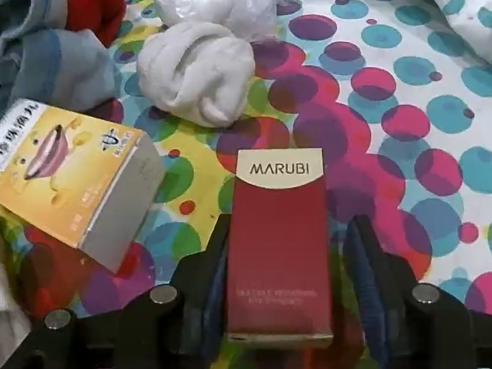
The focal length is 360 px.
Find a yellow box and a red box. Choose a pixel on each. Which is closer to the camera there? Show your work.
Yellow box: at (79, 176), depth ~ 11.5 cm
Red box: at (279, 239), depth ~ 9.1 cm
Depths: 9.1 < 11.5
Answer: red box
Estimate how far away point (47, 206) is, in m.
0.107
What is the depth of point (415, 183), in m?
0.142
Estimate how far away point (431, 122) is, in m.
0.163
